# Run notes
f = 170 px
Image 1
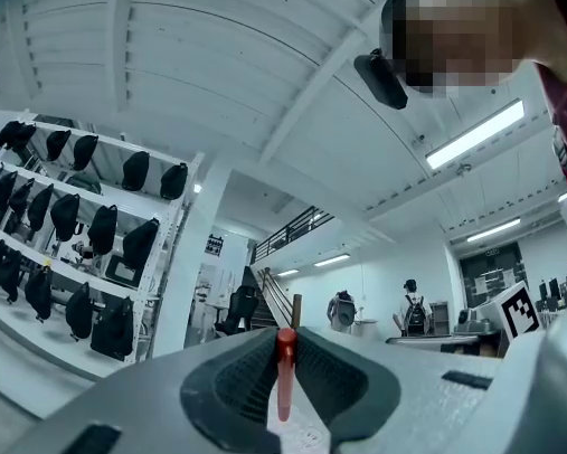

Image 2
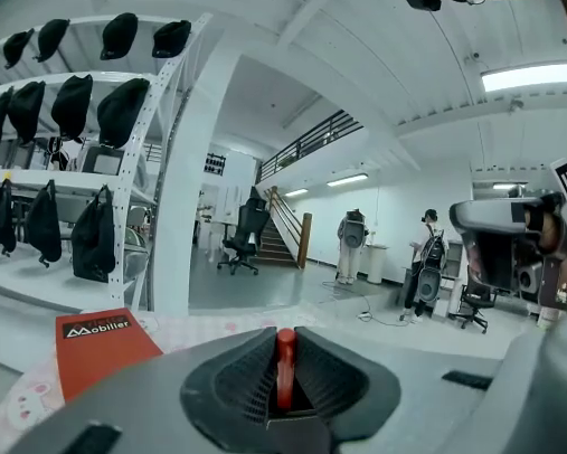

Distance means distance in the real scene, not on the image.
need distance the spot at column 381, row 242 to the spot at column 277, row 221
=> 2.71 metres
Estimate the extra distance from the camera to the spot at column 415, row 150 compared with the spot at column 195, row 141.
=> 1.56 metres
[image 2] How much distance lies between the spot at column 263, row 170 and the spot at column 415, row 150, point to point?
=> 4.74 metres
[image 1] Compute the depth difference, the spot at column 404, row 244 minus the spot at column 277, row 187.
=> 0.92 metres
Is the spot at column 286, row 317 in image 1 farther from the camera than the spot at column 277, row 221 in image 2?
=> nope
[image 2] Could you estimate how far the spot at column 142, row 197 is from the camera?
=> 0.63 metres
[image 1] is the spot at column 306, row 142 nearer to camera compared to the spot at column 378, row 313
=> yep
